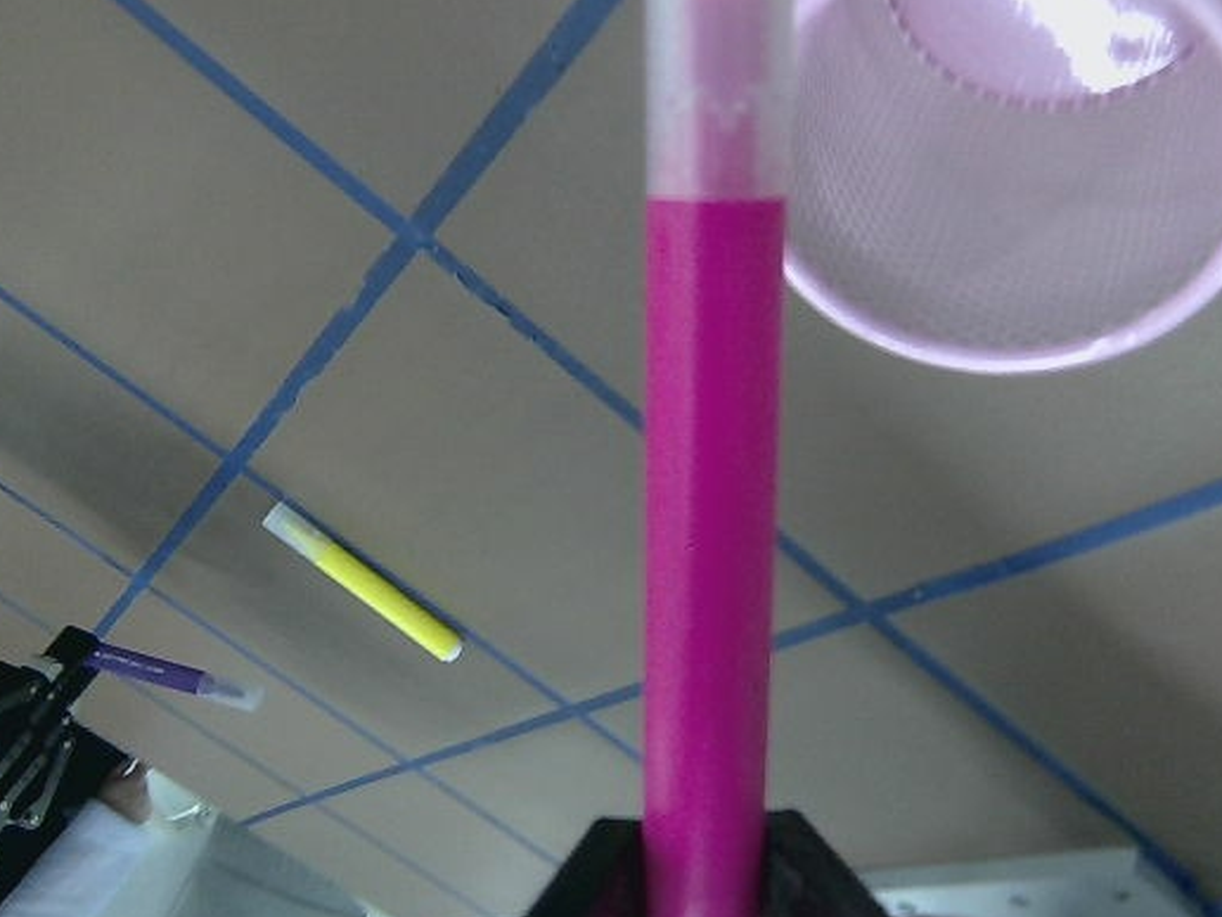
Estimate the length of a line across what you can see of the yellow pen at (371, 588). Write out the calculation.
True span ≈ 13.1 cm
Endpoints: (271, 513), (458, 653)
Apparent span = √((458 − 271)² + (653 − 513)²) = 234 px
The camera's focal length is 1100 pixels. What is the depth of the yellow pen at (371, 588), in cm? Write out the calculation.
Distance = focal length × true span ÷ apparent span = 1100 × 13.1 ÷ 234 = 61.6 cm
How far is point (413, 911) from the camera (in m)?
1.169
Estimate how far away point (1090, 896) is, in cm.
53.9
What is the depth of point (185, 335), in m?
0.516
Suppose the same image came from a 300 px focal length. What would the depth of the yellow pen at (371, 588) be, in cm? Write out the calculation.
Distance = focal length × true span ÷ apparent span = 300 × 13.1 ÷ 234 = 16.8 cm
